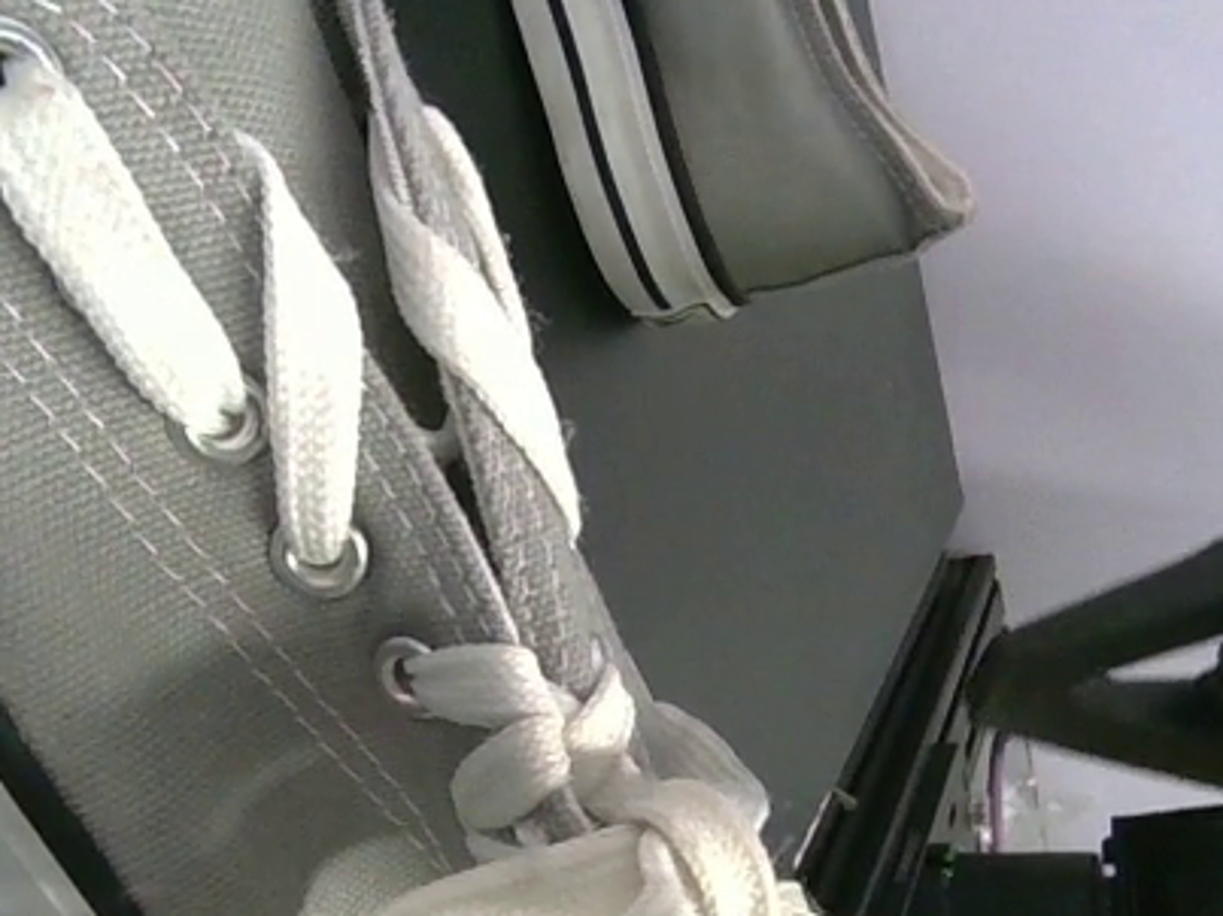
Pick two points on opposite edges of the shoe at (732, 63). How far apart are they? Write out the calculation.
Physical size ≈ 6.7 cm
Endpoints: (550, 123), (853, 24)
Size in the image = √((853 − 550)² + (123 − 24)²) = 319 px
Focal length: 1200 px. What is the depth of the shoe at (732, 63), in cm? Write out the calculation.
Distance from the camera = focal length × physical size / size in the image = 1200 × 6.7 / 319 = 25.2 cm
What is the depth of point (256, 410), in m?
0.11
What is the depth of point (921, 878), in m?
0.43
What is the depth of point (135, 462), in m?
0.11
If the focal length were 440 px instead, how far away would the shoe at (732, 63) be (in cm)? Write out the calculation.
Distance from the camera = focal length × physical size / size in the image = 440 × 6.7 / 319 = 9.2 cm
